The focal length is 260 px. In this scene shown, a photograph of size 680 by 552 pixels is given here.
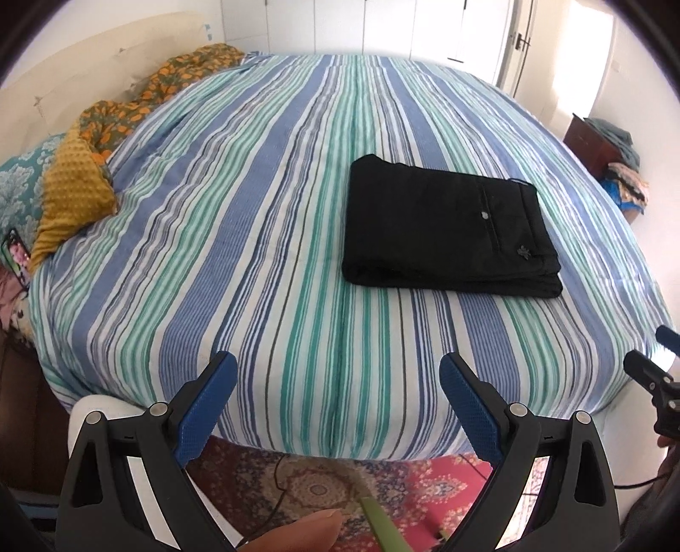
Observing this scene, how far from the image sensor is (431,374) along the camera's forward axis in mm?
217

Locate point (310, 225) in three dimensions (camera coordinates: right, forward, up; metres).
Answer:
(-0.034, 0.344, 0.075)

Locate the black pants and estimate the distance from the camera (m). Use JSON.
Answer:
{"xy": [446, 234], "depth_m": 0.286}

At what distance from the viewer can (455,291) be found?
281 mm

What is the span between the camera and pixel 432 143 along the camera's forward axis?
1.586ft

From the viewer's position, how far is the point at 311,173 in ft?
1.352

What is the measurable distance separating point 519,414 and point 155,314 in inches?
13.07

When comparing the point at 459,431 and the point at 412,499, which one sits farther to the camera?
the point at 412,499

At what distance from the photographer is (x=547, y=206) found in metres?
0.398

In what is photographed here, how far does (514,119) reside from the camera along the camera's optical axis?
2.221 feet

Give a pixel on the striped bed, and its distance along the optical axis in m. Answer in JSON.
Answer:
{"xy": [263, 212], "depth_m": 0.361}

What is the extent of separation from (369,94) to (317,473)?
1092 millimetres

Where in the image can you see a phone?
(17, 255)

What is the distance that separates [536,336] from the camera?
0.757 feet

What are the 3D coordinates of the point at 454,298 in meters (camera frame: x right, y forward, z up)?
(0.133, 0.275, -0.019)

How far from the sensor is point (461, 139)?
50.6 centimetres

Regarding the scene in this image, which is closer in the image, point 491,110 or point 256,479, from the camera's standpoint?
point 256,479

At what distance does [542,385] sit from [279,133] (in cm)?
61.9

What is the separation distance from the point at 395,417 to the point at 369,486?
0.529m

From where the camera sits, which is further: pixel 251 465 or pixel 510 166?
pixel 251 465
